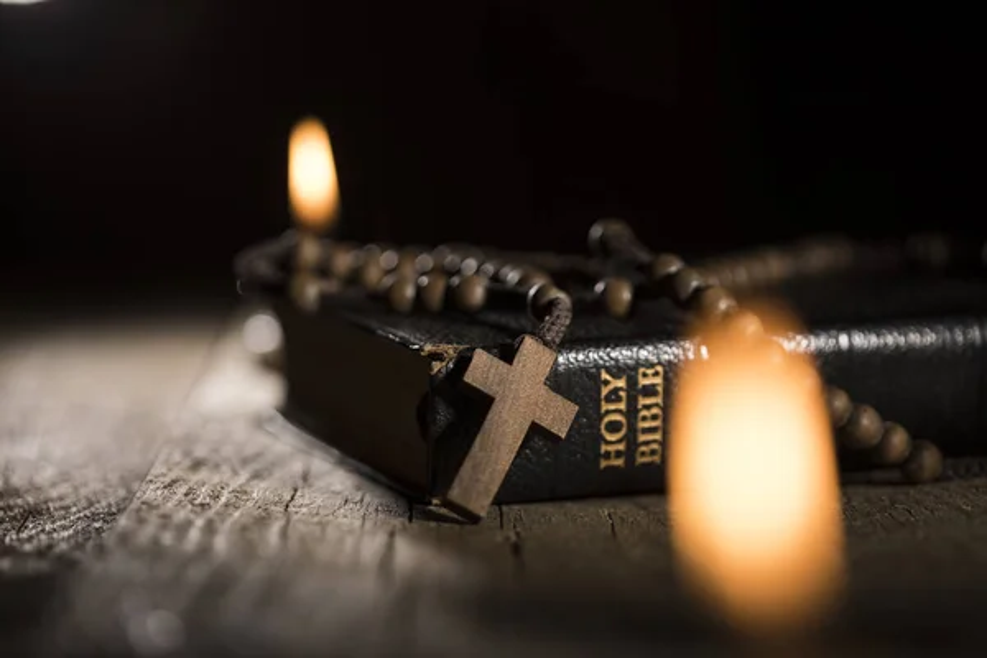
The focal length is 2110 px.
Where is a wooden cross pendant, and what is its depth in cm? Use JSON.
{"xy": [507, 421], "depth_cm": 48.9}
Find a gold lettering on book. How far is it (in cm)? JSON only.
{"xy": [650, 417], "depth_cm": 51.1}
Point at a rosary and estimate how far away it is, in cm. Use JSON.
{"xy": [568, 298], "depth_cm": 51.2}
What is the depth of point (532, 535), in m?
0.48
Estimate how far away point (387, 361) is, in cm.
52.1
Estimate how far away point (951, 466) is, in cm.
54.3
